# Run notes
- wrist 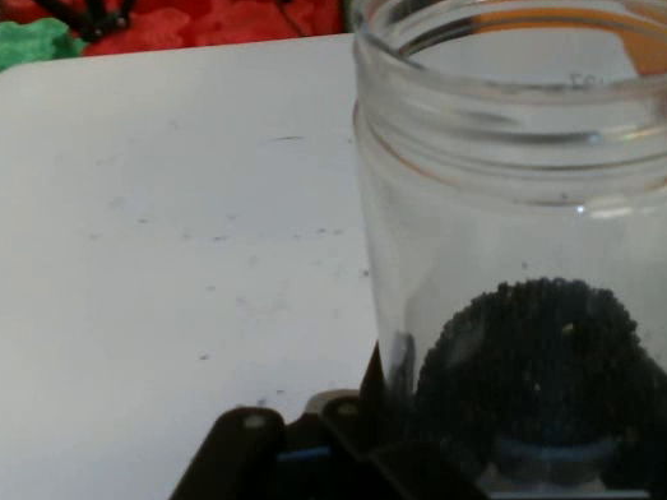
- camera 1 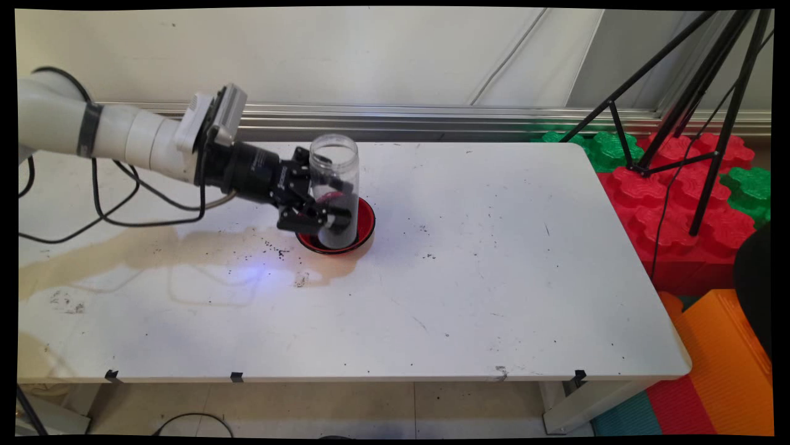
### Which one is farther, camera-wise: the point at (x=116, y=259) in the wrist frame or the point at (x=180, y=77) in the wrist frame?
The point at (x=180, y=77) in the wrist frame

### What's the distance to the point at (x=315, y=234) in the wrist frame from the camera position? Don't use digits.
Fifty-four centimetres

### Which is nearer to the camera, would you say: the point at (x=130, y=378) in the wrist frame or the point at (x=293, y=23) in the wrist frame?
The point at (x=130, y=378) in the wrist frame

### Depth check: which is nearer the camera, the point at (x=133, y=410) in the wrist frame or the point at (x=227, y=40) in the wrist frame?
The point at (x=133, y=410) in the wrist frame

